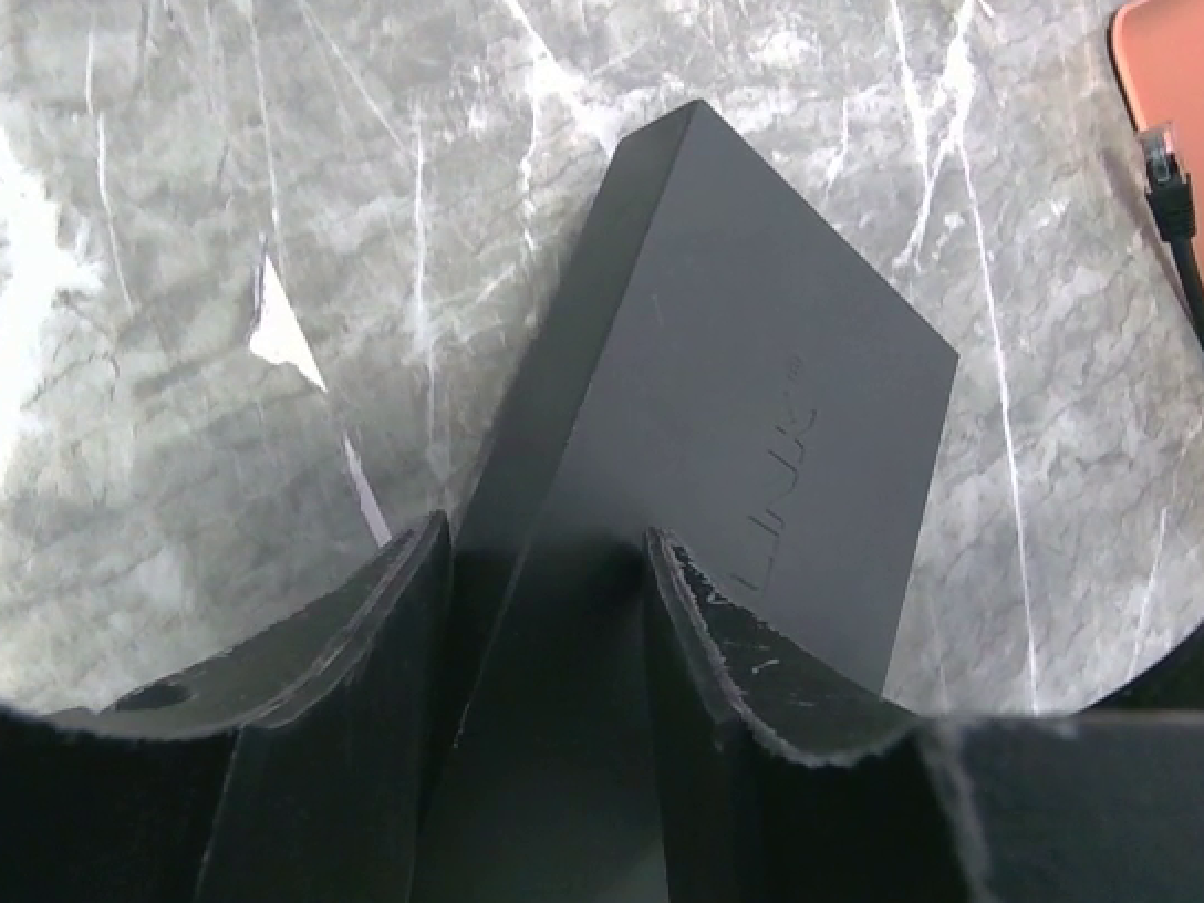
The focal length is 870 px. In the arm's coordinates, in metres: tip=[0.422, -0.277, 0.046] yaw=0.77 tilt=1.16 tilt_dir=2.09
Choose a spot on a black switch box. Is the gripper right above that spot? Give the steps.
Black switch box: pixel (731, 417)
Going straight down, the gripper lands at: (549, 546)
Gap right in the image ≈ 0.036 m
Gap up in the image ≈ 0.027 m
Image right, in the arm's axes = (cos(yaw), sin(yaw)) = (cos(0.77), sin(0.77)) = (0.718, 0.696)
Image up, in the arm's axes = (-sin(yaw), cos(yaw)) = (-0.696, 0.718)
Move = gap right · image right + gap up · image up = 0.036 · (0.718, 0.696) + 0.027 · (-0.696, 0.718) = (0.007, 0.044) m
Target = tip + move = (0.422, -0.277) + (0.007, 0.044) = (0.429, -0.233) m
Distance to move = √(0.007² + 0.044²) = 0.045 m
Lined up (within 0.02 m)? 0.045 ≥ 0.02, so no
